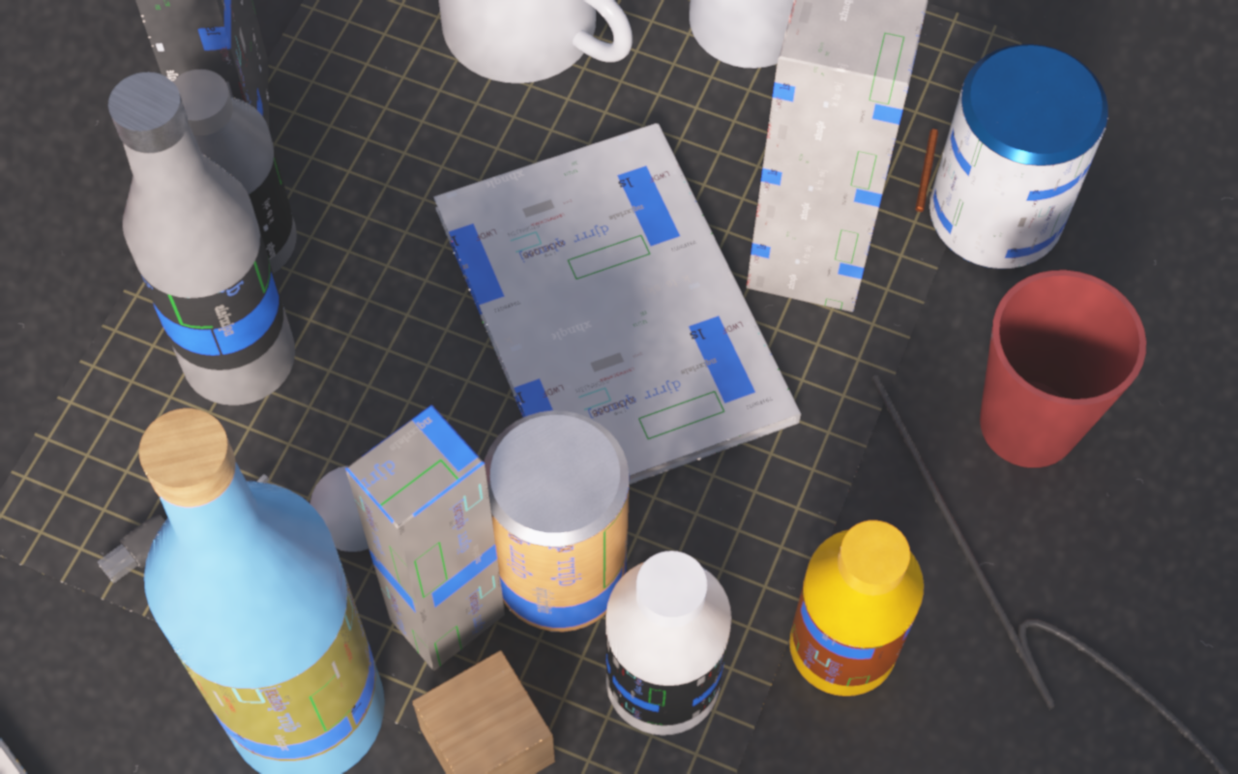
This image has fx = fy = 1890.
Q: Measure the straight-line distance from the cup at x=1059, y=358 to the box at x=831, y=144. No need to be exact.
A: 18 cm
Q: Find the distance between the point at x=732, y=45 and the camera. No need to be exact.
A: 108 cm
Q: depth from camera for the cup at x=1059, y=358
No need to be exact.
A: 98 cm
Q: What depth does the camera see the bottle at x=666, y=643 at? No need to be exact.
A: 82 cm
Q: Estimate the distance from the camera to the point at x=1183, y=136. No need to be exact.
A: 107 cm
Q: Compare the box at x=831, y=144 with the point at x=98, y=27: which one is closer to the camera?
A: The box at x=831, y=144
